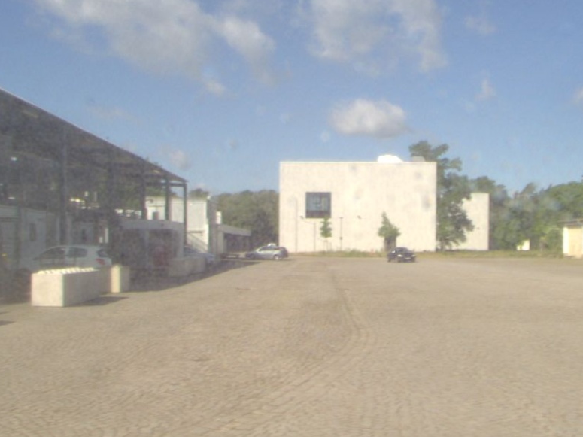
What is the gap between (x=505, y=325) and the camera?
14516mm

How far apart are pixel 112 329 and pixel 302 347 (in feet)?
13.3

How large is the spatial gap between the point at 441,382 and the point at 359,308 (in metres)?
11.4

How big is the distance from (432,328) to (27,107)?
2122 centimetres

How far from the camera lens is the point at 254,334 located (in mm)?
13717

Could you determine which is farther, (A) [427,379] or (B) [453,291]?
(B) [453,291]

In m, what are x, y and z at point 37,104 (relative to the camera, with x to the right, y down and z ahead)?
(-10.33, -4.44, 30.41)

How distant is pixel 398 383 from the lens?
832 centimetres

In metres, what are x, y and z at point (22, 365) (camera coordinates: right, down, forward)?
(-3.56, 1.89, 9.72)

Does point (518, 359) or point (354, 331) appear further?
point (354, 331)

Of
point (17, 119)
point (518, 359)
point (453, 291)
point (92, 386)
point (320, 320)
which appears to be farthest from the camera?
point (17, 119)

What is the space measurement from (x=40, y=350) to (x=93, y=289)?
393 inches

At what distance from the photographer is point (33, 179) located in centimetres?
3626

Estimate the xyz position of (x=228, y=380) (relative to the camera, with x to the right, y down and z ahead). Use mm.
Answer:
(-779, 1922, 9036)

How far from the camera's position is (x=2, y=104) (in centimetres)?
3052

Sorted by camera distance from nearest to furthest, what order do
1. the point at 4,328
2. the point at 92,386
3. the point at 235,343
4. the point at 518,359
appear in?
the point at 92,386
the point at 518,359
the point at 235,343
the point at 4,328

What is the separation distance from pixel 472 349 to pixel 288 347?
293cm

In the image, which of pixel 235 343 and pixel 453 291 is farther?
pixel 453 291

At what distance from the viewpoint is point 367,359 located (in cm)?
1049

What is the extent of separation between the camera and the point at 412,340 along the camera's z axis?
1247 cm

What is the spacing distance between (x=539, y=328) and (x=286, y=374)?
6.54m

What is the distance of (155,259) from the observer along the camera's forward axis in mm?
42234

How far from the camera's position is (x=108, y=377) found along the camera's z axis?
916 cm
